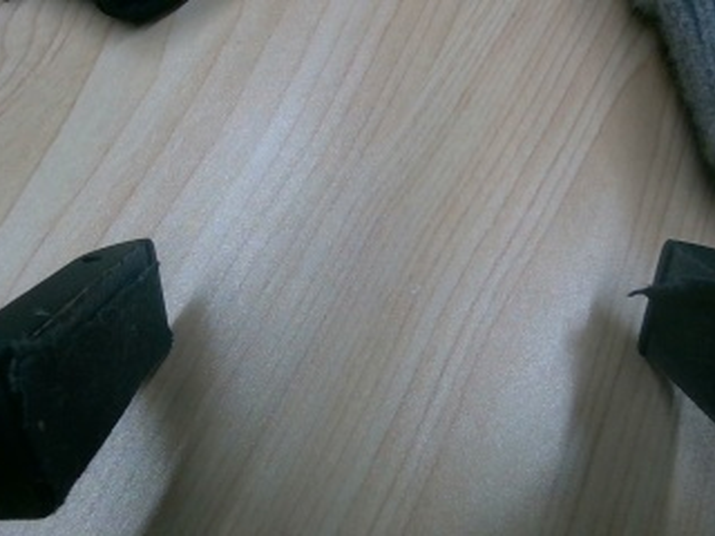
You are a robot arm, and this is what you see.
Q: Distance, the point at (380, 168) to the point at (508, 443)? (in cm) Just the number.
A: 6.4
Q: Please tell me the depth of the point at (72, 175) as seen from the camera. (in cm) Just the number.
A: 11.3
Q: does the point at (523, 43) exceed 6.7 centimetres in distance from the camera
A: yes
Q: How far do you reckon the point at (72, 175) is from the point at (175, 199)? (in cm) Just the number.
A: 2.6
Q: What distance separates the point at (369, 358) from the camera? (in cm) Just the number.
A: 9.6
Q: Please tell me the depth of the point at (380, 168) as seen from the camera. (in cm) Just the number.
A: 11.2
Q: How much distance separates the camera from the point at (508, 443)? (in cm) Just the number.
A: 8.9
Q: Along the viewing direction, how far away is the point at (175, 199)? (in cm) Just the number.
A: 11.0
